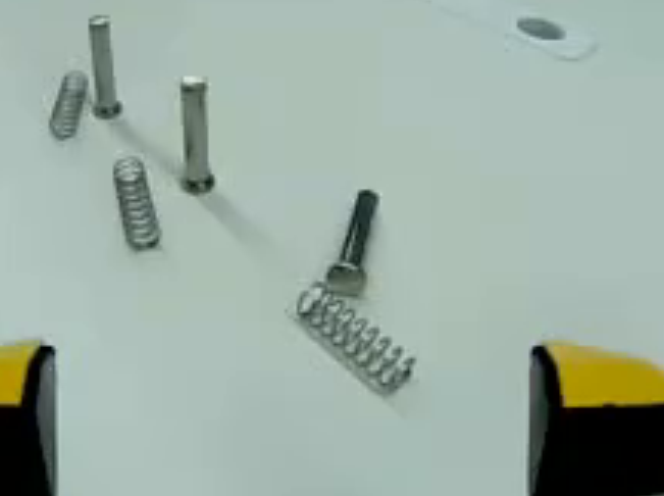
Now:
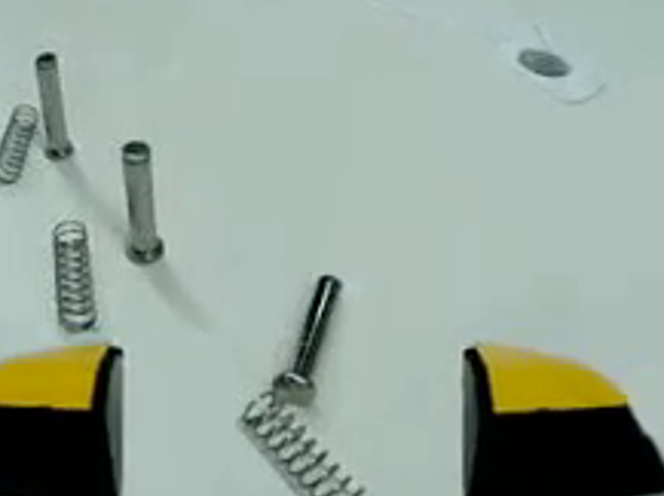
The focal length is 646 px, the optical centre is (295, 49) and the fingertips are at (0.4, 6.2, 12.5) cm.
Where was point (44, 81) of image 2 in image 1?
[97, 45]
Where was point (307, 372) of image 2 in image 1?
[356, 262]
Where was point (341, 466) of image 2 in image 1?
[392, 342]
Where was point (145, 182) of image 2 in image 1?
[200, 121]
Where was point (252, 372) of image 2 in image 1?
[302, 272]
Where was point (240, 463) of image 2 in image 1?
[293, 349]
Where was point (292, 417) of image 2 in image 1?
[342, 308]
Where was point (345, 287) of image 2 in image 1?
[380, 201]
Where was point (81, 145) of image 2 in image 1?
[127, 105]
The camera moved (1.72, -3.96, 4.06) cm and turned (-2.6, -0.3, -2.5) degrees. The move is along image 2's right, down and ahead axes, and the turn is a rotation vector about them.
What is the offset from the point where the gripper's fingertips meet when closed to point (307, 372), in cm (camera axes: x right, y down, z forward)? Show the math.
In image 1: (356, 262)
Lens distortion: too large to triangulate
Depth by eye ≈ 21.6 cm
Right of the camera ≈ 0.4 cm
Down from the camera ≈ 11.8 cm
From the fingertips = (right, down, depth) − fingertips = (0.4, 11.8, 21.6) − (0.4, 6.2, 12.5) = (0.0, 5.6, 9.1) cm
Between the fingers? no
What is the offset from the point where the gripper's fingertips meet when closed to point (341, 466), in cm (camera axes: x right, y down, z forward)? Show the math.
In image 1: (392, 342)
Lens distortion: too large to triangulate
Depth by eye ≈ 18.7 cm
Right of the camera ≈ 1.6 cm
Down from the camera ≈ 14.3 cm
From the fingertips = (right, down, depth) − fingertips = (1.6, 14.3, 18.7) − (0.4, 6.2, 12.5) = (1.2, 8.1, 6.2) cm
Between the fingers? no
